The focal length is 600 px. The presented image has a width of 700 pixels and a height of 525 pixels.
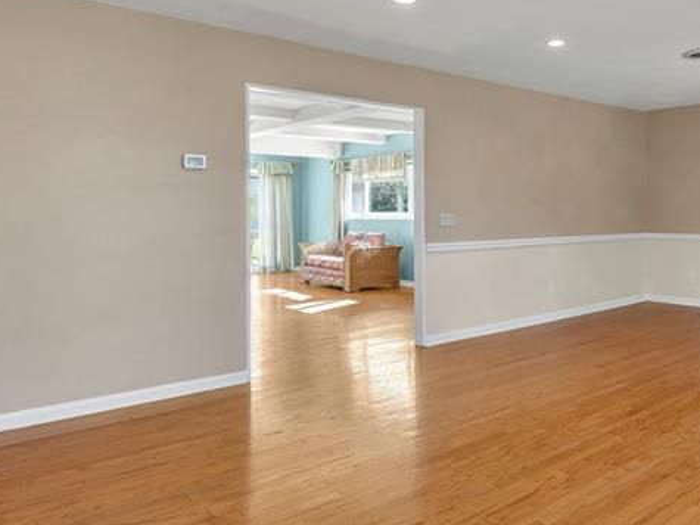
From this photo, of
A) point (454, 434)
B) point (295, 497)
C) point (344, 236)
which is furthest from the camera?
point (344, 236)

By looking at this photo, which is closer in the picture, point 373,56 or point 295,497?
point 295,497

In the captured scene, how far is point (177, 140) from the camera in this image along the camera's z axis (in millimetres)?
4386

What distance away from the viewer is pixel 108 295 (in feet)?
14.0

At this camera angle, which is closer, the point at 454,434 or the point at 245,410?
the point at 454,434

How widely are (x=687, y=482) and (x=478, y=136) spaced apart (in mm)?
3961

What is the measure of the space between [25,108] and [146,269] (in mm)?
1166

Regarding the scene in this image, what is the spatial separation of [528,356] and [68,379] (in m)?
3.27

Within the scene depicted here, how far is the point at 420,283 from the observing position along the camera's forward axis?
18.2ft

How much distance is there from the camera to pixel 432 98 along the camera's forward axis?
5.47 meters

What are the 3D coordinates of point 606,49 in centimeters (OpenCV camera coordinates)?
(210, -175, 446)

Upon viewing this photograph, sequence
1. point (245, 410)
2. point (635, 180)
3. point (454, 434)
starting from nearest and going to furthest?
1. point (454, 434)
2. point (245, 410)
3. point (635, 180)

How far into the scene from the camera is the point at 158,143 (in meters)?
4.32

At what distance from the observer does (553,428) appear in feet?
11.1

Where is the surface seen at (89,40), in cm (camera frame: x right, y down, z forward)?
(-154, -141, 408)

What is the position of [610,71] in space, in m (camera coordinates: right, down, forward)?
(2.48, -1.82, 5.17)

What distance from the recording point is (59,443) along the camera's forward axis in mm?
3795

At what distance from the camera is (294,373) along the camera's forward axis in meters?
4.96

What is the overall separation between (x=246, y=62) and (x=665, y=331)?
4625mm

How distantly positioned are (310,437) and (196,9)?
2766mm

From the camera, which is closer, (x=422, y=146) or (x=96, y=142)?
(x=96, y=142)

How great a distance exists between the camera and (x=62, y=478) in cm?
333

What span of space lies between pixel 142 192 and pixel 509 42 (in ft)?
9.26
